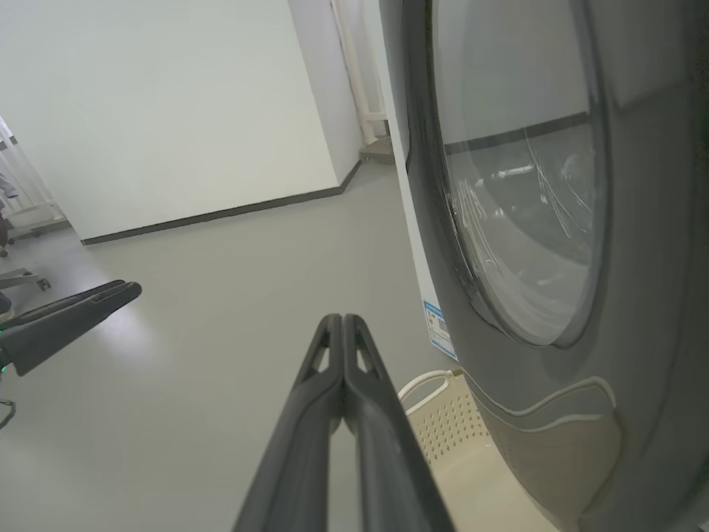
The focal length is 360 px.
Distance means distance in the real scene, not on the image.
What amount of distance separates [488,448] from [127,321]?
1085 mm

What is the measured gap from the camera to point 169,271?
1.39 m

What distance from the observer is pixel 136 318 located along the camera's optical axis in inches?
43.61

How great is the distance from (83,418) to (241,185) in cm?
117.1

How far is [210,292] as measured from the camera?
1.14 metres

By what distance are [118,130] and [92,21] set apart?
452 millimetres

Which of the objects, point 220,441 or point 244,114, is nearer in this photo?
point 220,441

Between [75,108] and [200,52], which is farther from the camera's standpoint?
[75,108]

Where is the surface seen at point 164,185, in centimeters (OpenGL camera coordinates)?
(-96.0, 40.9, -176.3)

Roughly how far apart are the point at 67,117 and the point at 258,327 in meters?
1.67

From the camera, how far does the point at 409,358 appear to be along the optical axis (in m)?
0.70

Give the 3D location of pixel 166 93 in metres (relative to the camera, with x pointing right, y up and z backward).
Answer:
(-0.820, 0.756, -1.514)

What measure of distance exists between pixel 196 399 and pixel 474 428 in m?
0.54

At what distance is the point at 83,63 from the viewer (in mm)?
1518

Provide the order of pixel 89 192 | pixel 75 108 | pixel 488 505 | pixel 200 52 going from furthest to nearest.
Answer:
1. pixel 89 192
2. pixel 75 108
3. pixel 200 52
4. pixel 488 505

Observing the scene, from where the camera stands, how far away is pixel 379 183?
1.65 meters

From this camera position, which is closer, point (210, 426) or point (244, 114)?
point (210, 426)

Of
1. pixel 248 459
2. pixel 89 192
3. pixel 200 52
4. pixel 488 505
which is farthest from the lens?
pixel 89 192

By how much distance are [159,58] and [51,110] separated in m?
0.74

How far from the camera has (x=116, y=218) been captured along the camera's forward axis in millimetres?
1940

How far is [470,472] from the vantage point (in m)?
0.50

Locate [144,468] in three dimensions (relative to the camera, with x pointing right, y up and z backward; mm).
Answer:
(-371, -359, -609)

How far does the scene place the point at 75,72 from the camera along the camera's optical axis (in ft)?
5.06
